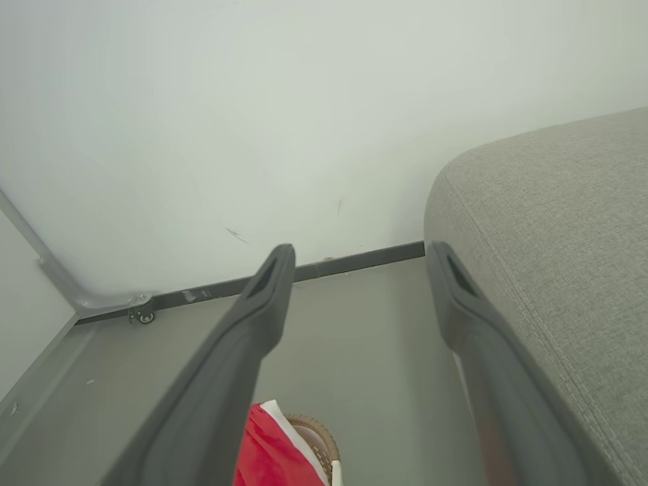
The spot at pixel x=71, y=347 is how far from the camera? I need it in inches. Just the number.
34.0
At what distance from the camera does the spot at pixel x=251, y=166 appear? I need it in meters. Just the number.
0.742
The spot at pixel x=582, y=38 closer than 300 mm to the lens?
no
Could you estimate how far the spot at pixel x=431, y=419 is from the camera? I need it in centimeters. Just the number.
51.0
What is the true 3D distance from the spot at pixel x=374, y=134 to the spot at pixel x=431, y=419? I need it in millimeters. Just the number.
542
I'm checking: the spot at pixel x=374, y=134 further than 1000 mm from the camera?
no
